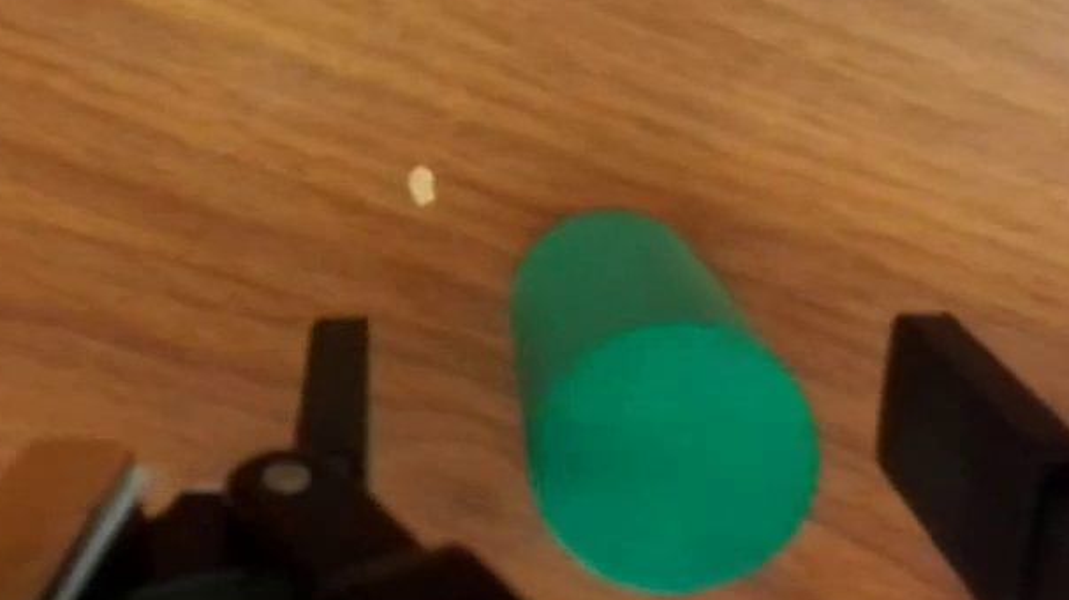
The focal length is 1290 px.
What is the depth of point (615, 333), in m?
0.13
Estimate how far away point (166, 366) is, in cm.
19.8
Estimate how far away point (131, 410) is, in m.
0.20
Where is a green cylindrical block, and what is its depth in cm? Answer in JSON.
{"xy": [671, 426], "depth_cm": 13.4}
